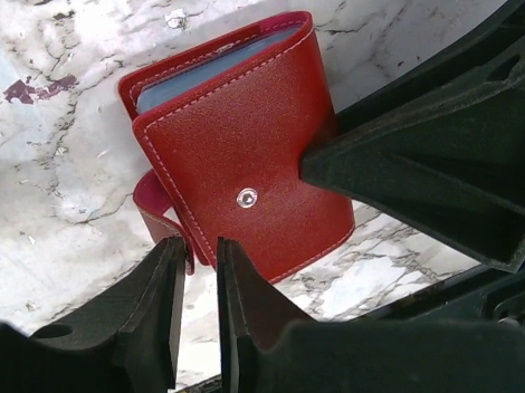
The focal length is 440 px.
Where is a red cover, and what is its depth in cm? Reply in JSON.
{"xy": [232, 136], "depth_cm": 15.8}
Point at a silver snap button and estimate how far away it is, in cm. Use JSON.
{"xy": [247, 195], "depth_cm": 17.5}
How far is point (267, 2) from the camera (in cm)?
16.2
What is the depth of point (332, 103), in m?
0.17
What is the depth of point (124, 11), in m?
0.15
